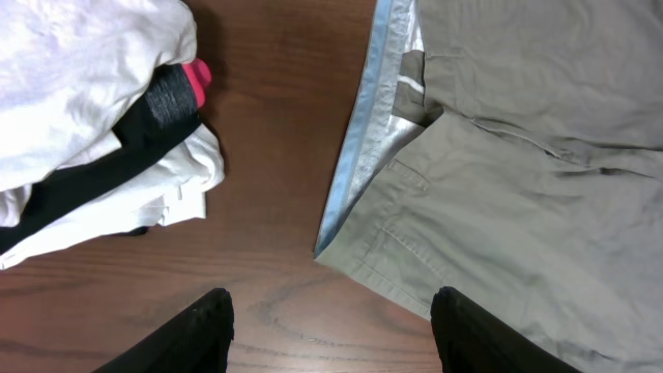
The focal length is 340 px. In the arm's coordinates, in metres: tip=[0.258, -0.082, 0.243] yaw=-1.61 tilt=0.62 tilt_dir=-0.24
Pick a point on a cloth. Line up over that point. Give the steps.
Cloth: pixel (75, 79)
Where the gripper would land: (297, 256)
Offset right in the picture: about -0.154 m
Offset up in the picture: about 0.120 m
Picture right, in the arm's axes = (cos(yaw), sin(yaw)) = (cos(-1.61), sin(-1.61)) = (-0.039, -0.999)
Picture up, in the arm's axes = (-sin(yaw), cos(yaw)) = (0.999, -0.039)
Move = offset right * picture right + offset up * picture up = -0.154 * (-0.039, -0.999) + 0.120 * (0.999, -0.039) = (0.126, 0.149) m
New position = tip + move = (0.258, -0.082) + (0.126, 0.149) = (0.384, 0.067) m
Distance to move = sqrt(0.126^2 + 0.149^2) = 0.195 m
Lined up before the move (within 0.02 m)? 0.195 >= 0.02, so no
